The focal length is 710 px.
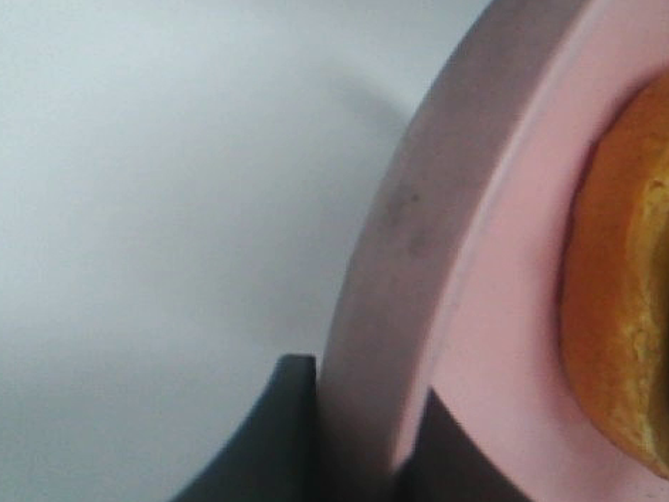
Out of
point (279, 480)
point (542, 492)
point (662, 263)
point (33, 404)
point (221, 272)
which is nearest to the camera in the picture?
point (279, 480)

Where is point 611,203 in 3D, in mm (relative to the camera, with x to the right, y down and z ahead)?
(53, -9, 135)

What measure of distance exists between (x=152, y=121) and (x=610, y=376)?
149mm

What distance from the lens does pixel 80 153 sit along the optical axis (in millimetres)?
204

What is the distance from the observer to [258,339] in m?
0.262

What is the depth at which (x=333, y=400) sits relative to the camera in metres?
0.091

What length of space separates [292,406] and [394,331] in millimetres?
23

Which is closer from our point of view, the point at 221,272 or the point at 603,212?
the point at 603,212

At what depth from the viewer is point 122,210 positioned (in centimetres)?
21.6

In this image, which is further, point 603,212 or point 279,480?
point 603,212

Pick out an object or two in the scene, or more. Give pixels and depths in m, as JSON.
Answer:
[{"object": "burger", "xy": [641, 291], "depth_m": 0.129}]

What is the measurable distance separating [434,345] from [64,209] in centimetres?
15.5

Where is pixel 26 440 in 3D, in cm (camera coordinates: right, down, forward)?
(-9.0, 5.5, 21.2)

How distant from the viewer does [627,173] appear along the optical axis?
13.3 cm

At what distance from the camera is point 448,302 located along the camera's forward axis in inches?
3.07

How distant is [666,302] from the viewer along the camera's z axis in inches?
5.12

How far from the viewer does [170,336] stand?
23.7 centimetres
